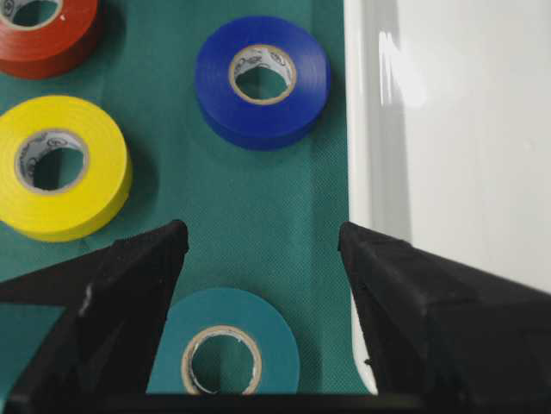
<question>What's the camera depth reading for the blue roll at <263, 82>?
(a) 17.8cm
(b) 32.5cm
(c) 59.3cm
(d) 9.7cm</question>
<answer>b</answer>
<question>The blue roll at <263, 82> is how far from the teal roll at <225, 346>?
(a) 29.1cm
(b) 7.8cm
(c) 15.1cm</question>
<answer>c</answer>
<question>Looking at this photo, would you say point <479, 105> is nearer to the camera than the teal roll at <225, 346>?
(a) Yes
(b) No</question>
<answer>b</answer>
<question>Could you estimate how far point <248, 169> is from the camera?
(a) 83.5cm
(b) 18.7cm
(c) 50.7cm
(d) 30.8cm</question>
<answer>d</answer>
